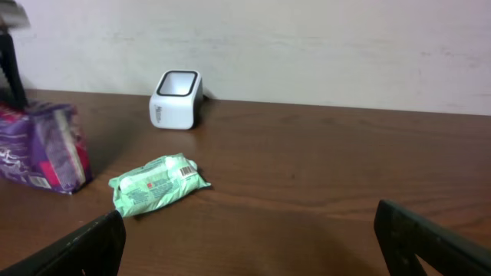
Operator: In this frame, does nudging the gripper right put more distance between it and the white scanner? (Y/N)
Robot: Y
Operator: Is the straight-line separation between the purple packet and the gripper's fingertips more than 70 centimeters? (Y/N)
Robot: N
Operator: Imagine the robot picked up the white scanner and placed it at the purple packet. Would it have moved the object closer to the camera or farther from the camera?
Robot: closer
Operator: Tell me if the white scanner is up or down from the purple packet in this photo.
Robot: up
